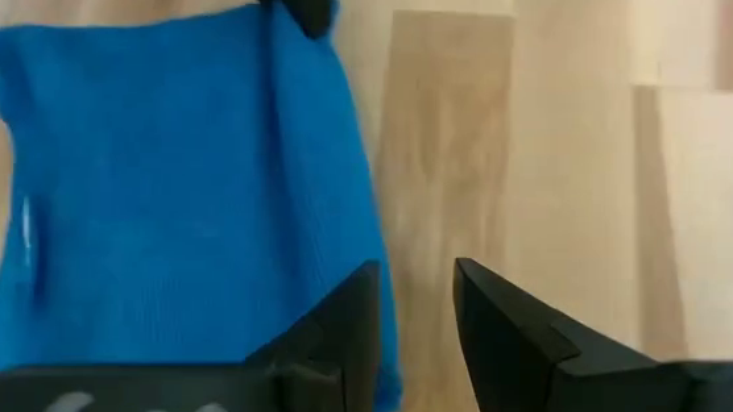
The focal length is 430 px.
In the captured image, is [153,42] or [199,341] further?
[153,42]

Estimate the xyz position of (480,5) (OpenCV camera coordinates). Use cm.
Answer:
(4.5, -7.9, 16.6)

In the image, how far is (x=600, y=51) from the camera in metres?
0.157

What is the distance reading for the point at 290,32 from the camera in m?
0.152

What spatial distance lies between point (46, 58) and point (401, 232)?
0.483ft

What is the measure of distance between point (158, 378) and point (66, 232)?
144 millimetres

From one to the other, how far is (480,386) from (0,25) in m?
0.234

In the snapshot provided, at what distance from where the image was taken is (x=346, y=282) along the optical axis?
9.0cm

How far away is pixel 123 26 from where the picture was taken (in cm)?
16.6

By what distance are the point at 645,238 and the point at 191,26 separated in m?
0.181

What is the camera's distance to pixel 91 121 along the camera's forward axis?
0.515 ft

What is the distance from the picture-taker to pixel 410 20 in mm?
167

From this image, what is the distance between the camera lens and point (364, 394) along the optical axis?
0.072 meters

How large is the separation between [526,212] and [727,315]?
6.9 cm

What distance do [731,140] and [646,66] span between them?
0.126 ft

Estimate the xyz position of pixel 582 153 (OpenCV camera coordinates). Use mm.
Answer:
(76, -19, 149)

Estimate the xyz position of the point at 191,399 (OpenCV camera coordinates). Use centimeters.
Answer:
(-1.5, 1.6, 3.6)

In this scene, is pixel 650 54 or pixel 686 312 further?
pixel 650 54

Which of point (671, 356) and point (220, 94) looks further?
point (220, 94)

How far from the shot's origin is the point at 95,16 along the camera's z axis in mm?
181

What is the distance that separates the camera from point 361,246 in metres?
0.139
